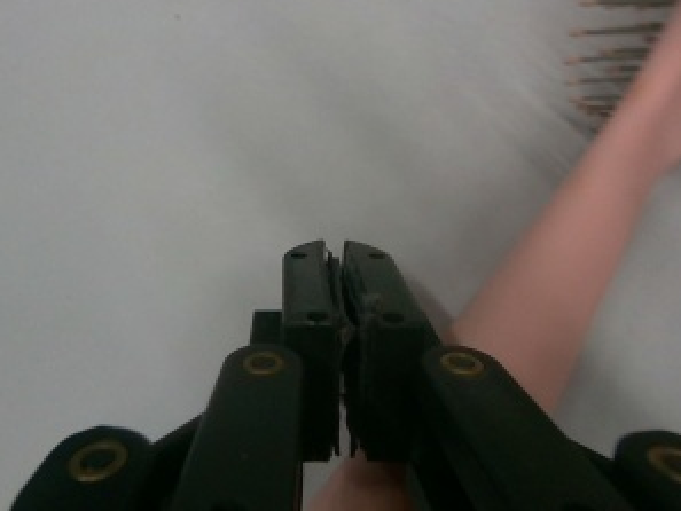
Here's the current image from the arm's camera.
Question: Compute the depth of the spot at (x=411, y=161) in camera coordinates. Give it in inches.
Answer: 5.1 in

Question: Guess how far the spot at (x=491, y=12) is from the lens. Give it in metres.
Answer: 0.142 m

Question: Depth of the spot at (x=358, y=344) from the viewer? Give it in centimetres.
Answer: 7.9 cm

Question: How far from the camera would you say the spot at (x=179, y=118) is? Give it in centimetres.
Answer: 13.1 cm

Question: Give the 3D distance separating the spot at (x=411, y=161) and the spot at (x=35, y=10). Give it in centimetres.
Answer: 12.1 cm

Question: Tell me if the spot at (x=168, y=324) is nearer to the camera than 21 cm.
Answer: yes

